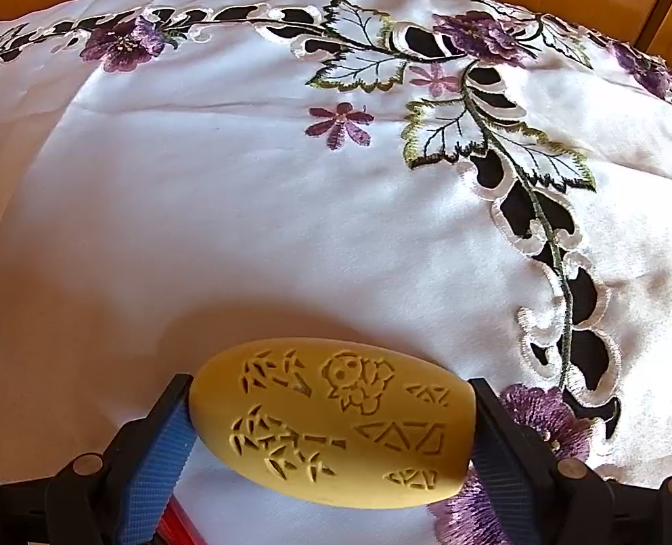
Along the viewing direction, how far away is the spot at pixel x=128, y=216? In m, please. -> 0.141
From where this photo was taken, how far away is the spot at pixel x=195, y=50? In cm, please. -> 18.9
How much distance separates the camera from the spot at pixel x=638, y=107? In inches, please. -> 8.1
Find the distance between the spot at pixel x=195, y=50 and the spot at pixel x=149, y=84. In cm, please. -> 3.4
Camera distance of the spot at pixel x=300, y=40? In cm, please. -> 19.5
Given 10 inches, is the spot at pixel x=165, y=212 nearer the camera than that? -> yep
